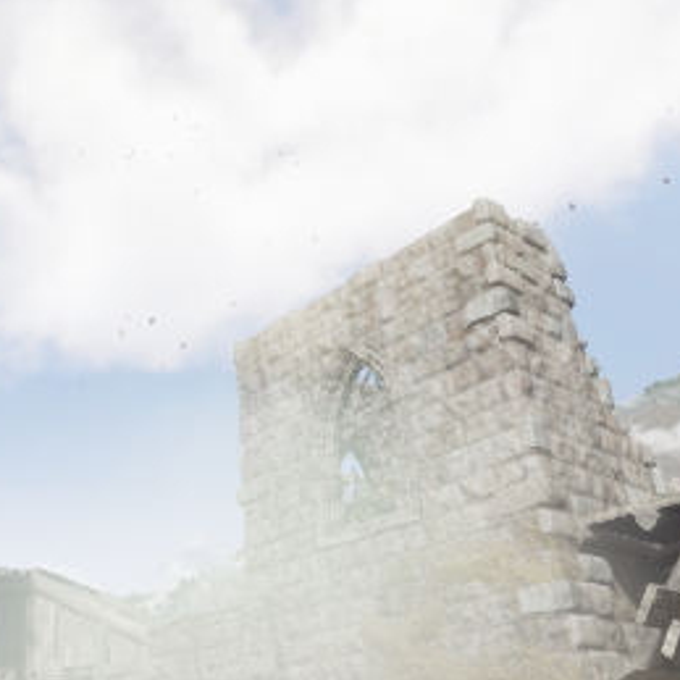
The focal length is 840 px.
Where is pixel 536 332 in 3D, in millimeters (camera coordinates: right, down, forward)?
(2839, -42, 12777)

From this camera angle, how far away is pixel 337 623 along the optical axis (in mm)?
12820

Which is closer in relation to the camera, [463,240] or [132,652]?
[463,240]

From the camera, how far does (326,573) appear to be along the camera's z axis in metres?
13.3

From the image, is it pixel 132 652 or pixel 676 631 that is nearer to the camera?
pixel 676 631

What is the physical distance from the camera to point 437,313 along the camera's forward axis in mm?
13212

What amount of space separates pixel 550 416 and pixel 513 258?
2.50 metres

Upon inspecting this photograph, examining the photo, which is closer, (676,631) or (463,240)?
(676,631)

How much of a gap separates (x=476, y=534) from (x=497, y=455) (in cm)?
111

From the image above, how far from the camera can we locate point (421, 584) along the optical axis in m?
12.0

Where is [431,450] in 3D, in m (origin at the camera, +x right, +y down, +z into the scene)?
(1.30, 1.69, 12.52)

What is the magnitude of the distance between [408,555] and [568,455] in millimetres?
2665

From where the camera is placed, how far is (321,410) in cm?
1439

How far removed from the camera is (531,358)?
12.3 metres

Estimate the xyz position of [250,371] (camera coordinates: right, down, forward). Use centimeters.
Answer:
(-178, 69, 1612)

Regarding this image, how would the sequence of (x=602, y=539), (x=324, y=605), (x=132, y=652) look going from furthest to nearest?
(x=132, y=652) > (x=324, y=605) > (x=602, y=539)

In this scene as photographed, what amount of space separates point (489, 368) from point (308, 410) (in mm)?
3706

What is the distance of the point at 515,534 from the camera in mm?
11168

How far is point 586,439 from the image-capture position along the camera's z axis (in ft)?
41.3

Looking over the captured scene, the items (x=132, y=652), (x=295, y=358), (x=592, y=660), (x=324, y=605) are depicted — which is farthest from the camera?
(x=132, y=652)

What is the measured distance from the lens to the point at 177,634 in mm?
17511

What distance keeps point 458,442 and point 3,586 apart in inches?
732

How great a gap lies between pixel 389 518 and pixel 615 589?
10.5 feet
